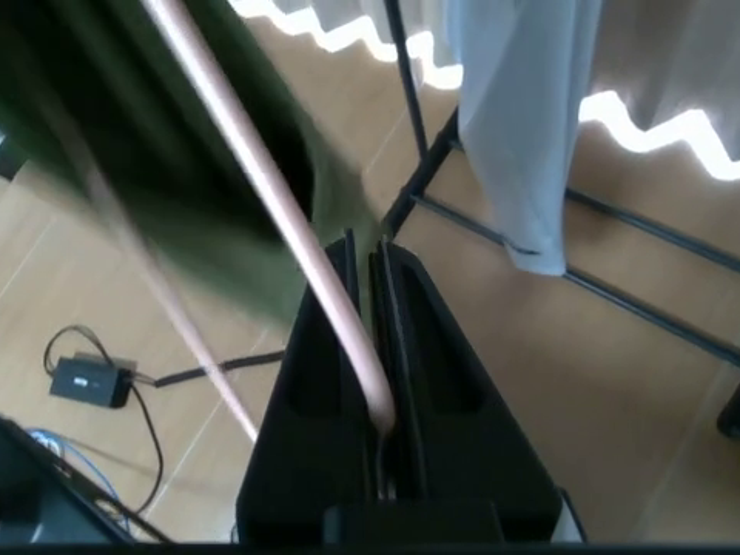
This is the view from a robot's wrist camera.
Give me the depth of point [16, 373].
about 127.1 cm

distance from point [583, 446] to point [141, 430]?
about 95.3 cm

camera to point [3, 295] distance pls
about 133.9 cm

